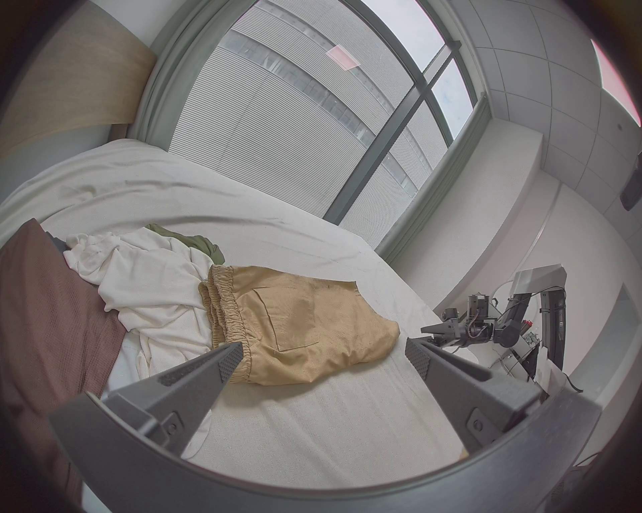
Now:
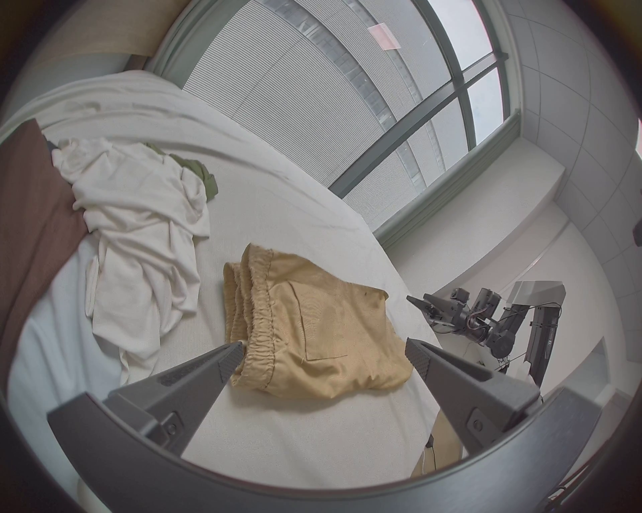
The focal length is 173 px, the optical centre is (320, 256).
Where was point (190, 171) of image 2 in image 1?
[197, 250]
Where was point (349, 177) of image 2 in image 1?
[343, 200]
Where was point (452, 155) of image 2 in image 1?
[434, 154]
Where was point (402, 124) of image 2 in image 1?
[381, 136]
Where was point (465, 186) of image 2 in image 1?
[454, 180]
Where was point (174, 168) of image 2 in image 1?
[182, 250]
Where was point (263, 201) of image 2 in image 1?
[266, 255]
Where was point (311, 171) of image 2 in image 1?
[304, 203]
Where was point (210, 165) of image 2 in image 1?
[211, 233]
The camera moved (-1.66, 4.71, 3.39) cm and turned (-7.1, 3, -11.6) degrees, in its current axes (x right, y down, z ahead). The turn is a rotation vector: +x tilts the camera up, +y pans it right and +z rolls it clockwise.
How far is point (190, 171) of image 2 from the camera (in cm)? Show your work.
In image 1: (197, 250)
Lens distortion: too large to triangulate
Depth by eye ≈ 21.8 cm
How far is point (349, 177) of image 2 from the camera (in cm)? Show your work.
In image 1: (343, 200)
Lens distortion: small
With the camera's turn undone = (343, 200) rotated by (7.1, -3, 11.6) degrees = (348, 181)
Shift in y = 181 - 177 = 4 px, too small to triangulate
Depth by eye ≈ 136.7 cm
